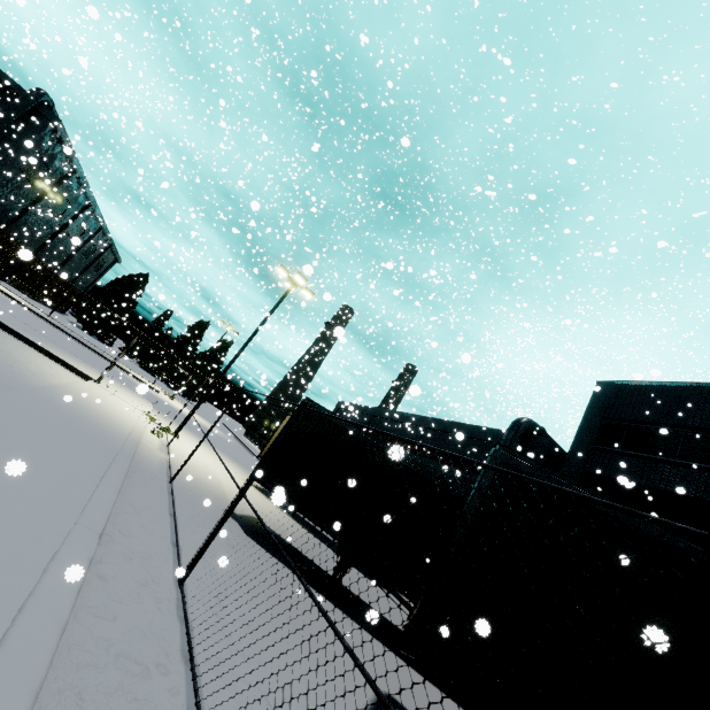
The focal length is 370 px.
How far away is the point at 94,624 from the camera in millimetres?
3499

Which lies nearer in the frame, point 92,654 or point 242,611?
point 92,654

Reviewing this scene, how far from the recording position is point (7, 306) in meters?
25.4

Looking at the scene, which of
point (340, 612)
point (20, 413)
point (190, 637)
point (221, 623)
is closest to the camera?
point (190, 637)

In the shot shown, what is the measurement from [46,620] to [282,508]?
53.8ft

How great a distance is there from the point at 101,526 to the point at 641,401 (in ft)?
75.5

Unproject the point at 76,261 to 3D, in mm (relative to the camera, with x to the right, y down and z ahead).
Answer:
(-48481, -16225, 63780)

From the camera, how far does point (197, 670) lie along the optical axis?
3794 millimetres

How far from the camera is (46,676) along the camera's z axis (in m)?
2.56

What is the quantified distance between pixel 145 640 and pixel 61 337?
33.0 meters

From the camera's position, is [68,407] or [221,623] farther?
[68,407]

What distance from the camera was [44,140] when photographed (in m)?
36.9

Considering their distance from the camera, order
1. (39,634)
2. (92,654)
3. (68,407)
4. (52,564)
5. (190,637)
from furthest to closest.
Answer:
(68,407), (190,637), (52,564), (92,654), (39,634)

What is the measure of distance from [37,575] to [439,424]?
2851cm

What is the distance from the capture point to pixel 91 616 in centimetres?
356

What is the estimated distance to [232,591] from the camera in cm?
604

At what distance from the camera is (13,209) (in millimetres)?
40381

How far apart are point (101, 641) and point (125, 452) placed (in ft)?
21.3

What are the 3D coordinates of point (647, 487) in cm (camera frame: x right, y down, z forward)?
(1302, 593, 1642)

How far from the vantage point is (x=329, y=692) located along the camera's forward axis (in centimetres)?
525

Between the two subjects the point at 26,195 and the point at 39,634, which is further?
the point at 26,195

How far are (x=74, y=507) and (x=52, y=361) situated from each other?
45.8 ft

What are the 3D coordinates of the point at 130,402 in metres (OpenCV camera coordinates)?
(-10.58, 2.26, 17.27)
